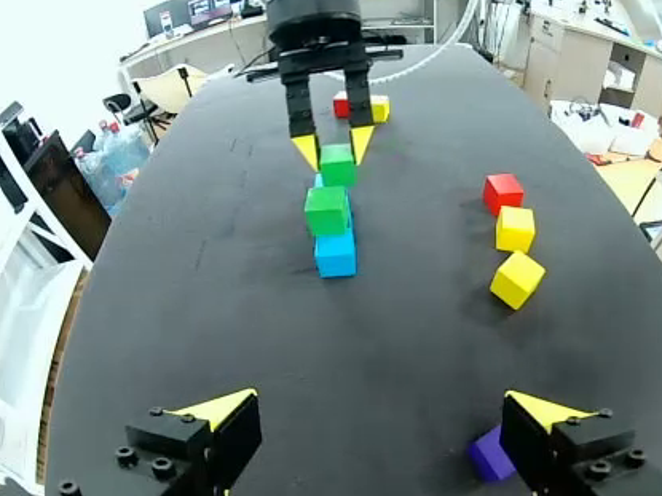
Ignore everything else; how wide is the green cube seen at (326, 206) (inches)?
Something like 1.3 in.
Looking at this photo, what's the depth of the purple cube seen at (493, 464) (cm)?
Somewhere near 16.8 cm.
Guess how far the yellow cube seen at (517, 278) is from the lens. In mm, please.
Looks like 246 mm.
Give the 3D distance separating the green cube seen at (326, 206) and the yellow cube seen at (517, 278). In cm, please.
Straight line: 16.0 cm.
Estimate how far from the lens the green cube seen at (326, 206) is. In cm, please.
Approximately 25.8 cm.
